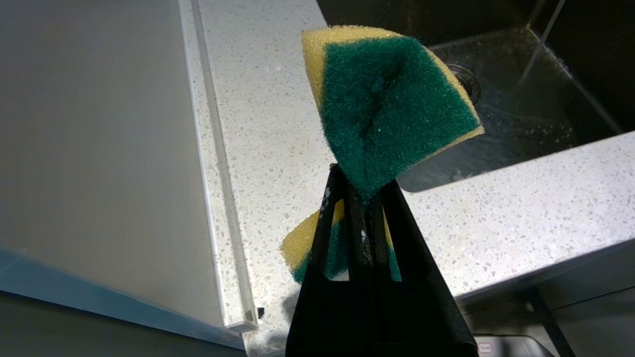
Find the depth of point 554,193. In mm, please. Number only.
324
How far into the scene is point 603,185, counting from the camera? In mm, please. Number only.
324
depth of point 464,241
In mm, please. Number only.
308
Point 619,173 is how far from the camera? In mm, please. Number only.
328
Depth of point 616,213 from the viewer? In mm, please. Number only.
310
Guess how far point 618,175 is from the lens. In mm, please. Number only.
327
